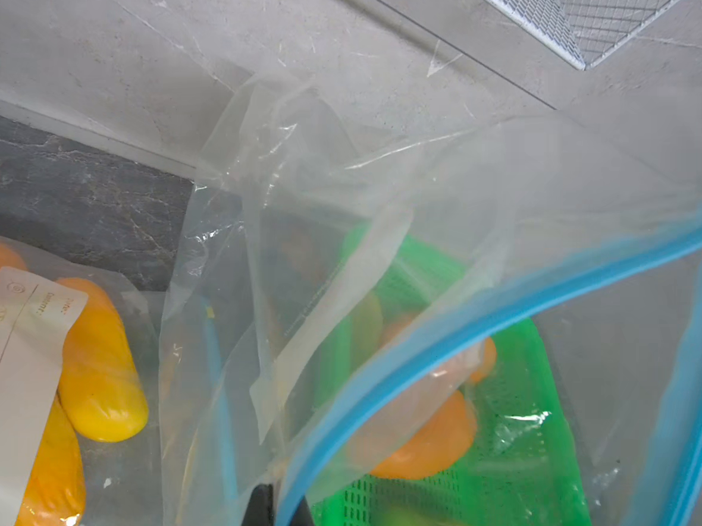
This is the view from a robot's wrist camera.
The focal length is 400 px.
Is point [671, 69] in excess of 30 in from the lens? No
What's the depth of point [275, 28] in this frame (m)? The camera is 0.364 m from point [275, 28].
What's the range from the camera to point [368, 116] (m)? Looks like 0.454 m.
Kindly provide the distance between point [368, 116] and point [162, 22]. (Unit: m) ~0.222 m
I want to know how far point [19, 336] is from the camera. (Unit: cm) Around 20.2 cm.
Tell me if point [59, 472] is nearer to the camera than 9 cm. No
